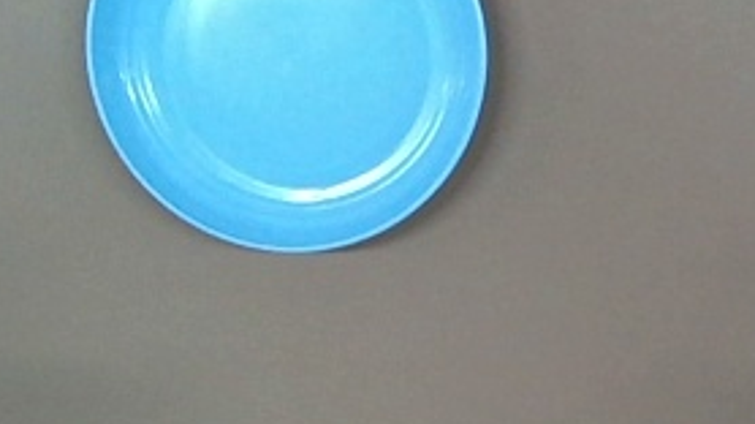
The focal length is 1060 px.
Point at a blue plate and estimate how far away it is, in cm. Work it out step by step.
Location: (283, 17)
Opposite edges: (88, 50), (484, 50)
Span in pixels = 484 - 88 = 396 px
Actual span ≈ 20.0 cm
Distance = focal length * actual span / span in pixels = 1060 * 20.0 / 396 = 53.5 cm
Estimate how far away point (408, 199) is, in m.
0.54
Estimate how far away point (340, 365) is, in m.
0.58
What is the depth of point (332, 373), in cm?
57.7
